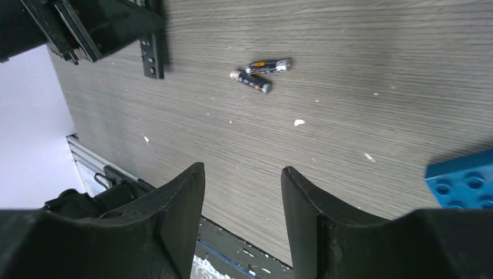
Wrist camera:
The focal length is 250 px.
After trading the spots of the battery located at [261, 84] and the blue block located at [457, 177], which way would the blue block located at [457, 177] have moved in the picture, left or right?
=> Left.
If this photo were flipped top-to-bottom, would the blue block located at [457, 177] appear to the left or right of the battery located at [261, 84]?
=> Right.
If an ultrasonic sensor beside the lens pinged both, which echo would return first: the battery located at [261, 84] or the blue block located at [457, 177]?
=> The blue block.
